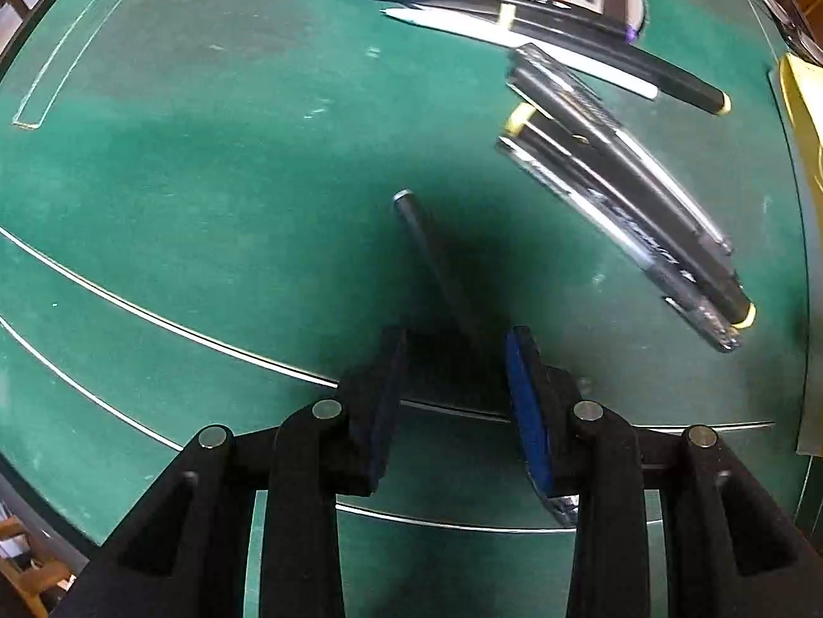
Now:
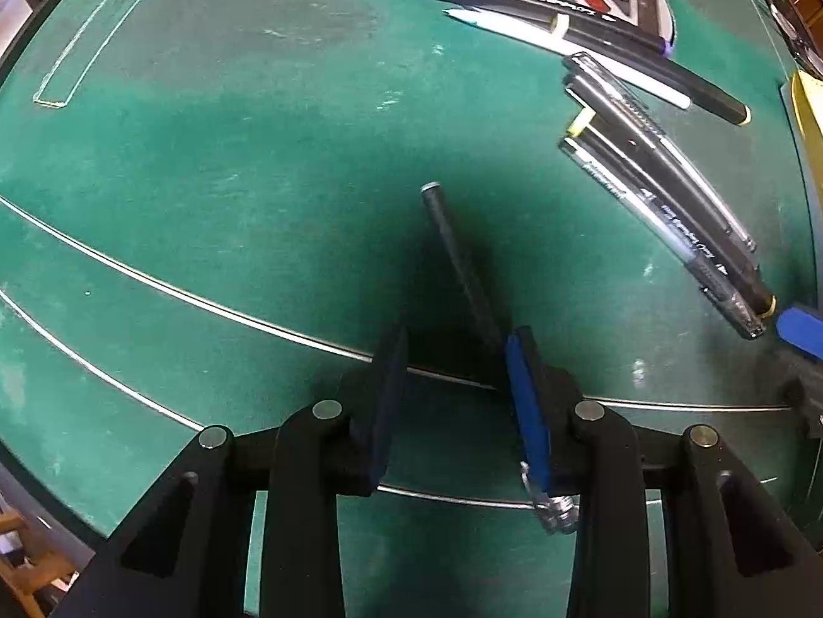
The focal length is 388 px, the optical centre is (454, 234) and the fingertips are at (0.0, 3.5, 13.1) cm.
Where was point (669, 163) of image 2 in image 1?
[626, 158]
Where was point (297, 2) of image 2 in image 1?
[243, 12]
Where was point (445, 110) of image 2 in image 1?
[377, 114]
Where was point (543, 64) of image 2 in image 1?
[486, 59]
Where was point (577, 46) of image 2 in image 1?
[525, 38]
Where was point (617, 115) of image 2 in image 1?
[565, 108]
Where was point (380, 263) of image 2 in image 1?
[321, 277]
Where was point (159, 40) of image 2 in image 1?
[121, 58]
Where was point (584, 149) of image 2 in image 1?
[522, 147]
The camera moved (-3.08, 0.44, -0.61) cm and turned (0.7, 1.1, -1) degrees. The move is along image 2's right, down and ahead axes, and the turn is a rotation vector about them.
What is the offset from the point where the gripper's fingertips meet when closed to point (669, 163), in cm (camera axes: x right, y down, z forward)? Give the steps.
Same point in image 1: (626, 158)
Lens distortion: too large to triangulate
Depth by eye ≈ 16.2 cm
Right of the camera ≈ 10.3 cm
Down from the camera ≈ -3.4 cm
Offset = (right, down, depth) − fingertips = (10.3, -3.4, 16.2) − (0.0, 3.5, 13.1) = (10.3, -6.9, 3.1) cm
Would the fingertips close on that exact spot? no
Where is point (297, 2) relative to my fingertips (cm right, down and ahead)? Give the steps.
Same point in image 1: (243, 12)
Lens distortion: too large to triangulate
Depth by eye ≈ 16.6 cm
Right of the camera ≈ -8.3 cm
Down from the camera ≈ -12.3 cm
Offset = (right, down, depth) − fingertips = (-8.3, -12.3, 16.6) − (0.0, 3.5, 13.1) = (-8.3, -15.8, 3.5) cm
Would the fingertips close on that exact spot? no
